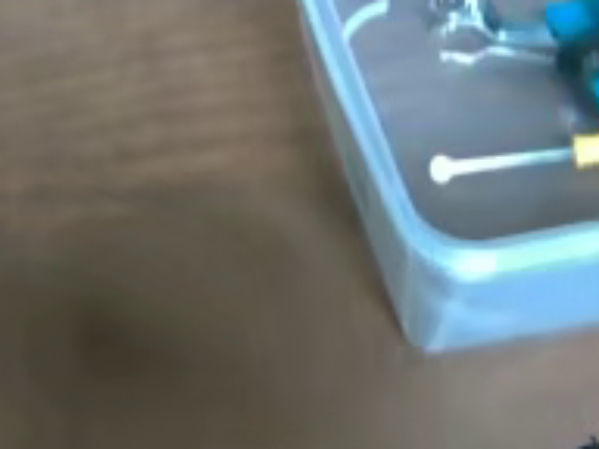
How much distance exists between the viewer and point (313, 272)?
0.39m

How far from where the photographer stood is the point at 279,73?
0.43 metres

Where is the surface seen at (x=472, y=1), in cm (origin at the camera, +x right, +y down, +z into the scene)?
(6.8, -9.1, 43.2)

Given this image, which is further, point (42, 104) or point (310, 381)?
point (42, 104)

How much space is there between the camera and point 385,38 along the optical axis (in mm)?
430

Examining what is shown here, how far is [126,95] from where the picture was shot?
425mm

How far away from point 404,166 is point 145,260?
0.342 ft

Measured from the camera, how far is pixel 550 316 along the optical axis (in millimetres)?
357

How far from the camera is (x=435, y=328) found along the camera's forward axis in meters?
0.35

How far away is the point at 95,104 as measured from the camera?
1.385 feet

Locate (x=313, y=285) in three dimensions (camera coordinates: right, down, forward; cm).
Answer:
(0.3, 2.2, 38.5)

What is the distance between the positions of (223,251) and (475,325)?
0.10 metres

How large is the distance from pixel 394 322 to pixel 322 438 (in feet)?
0.16

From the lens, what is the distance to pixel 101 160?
0.41 metres

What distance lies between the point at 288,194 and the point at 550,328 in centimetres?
10.2

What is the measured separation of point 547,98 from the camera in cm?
41.8

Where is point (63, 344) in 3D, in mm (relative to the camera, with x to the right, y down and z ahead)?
(-87, 45, 372)

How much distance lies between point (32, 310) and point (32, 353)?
17mm

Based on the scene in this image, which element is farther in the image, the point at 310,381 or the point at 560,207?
the point at 560,207

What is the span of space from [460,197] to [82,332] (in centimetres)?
14.8
